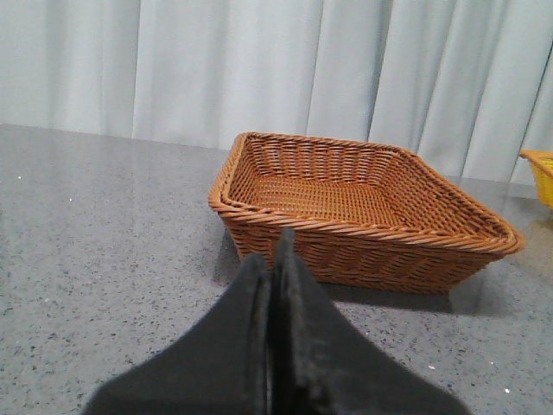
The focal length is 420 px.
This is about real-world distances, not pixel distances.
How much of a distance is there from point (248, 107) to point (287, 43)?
129 millimetres

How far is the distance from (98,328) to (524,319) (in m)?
0.312

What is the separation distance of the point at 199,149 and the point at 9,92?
347 mm

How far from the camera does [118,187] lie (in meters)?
0.522

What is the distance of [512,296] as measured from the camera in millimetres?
370

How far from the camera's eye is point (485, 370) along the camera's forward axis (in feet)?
0.884

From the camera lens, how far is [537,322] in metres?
0.330

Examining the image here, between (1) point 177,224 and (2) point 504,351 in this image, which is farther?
(1) point 177,224

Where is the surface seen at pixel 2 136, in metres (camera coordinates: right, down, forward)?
(-0.445, -0.084, 0.690)

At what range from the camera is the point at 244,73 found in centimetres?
74.9

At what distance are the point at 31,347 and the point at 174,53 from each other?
1.935ft

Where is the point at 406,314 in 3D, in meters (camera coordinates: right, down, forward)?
(0.097, 0.095, 0.321)

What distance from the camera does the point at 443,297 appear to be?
352mm

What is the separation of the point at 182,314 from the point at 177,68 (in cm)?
55.2

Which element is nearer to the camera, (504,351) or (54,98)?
(504,351)

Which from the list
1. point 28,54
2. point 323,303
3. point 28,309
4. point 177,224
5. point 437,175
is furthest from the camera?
point 28,54

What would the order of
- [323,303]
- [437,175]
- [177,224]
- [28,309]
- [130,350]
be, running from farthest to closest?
[437,175]
[177,224]
[28,309]
[130,350]
[323,303]

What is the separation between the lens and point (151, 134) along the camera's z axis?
78.1 cm

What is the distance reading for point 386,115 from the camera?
765 mm

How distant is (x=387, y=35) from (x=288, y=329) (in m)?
0.730

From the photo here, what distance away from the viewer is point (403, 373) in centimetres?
6.6

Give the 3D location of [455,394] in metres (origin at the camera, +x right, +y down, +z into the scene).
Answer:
(0.102, 0.118, 0.245)

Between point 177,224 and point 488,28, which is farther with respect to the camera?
point 488,28
